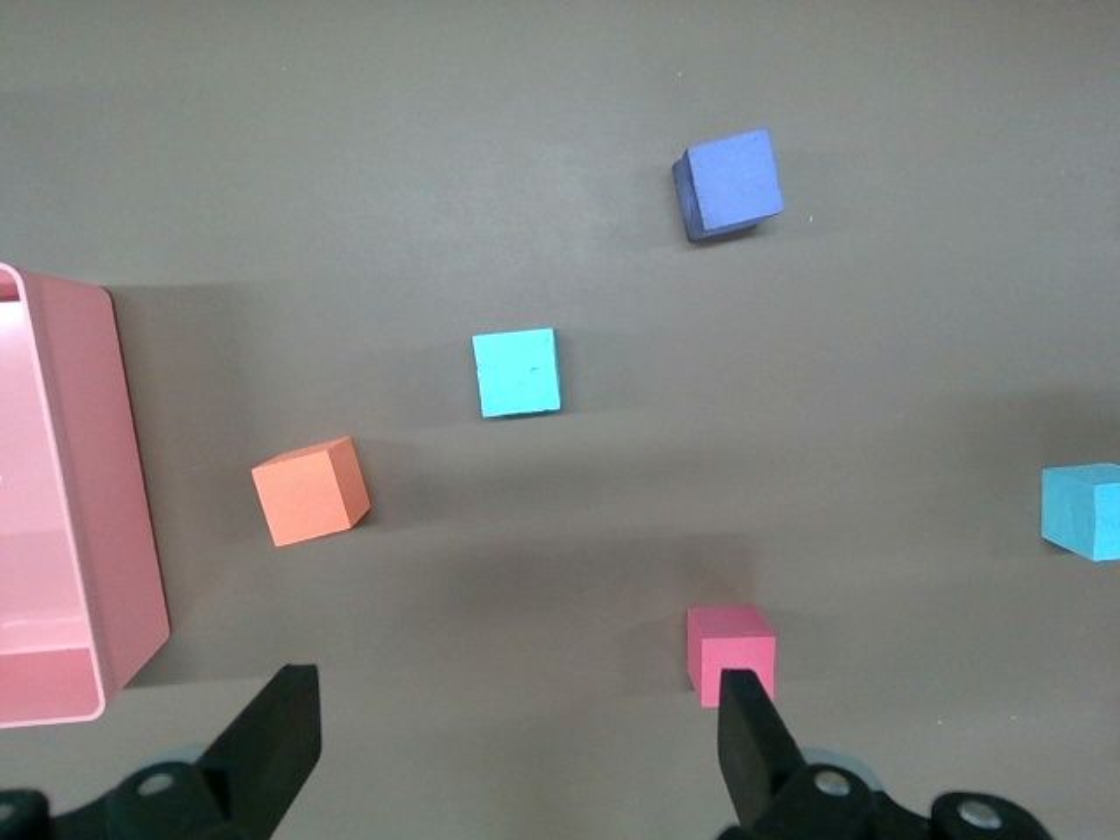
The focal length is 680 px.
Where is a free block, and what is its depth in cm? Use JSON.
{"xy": [728, 637], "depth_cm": 53.3}
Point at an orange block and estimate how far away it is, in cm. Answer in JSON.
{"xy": [312, 494], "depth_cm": 50.3}
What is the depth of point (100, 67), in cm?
51.0
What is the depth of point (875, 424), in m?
0.57
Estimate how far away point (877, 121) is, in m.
0.53
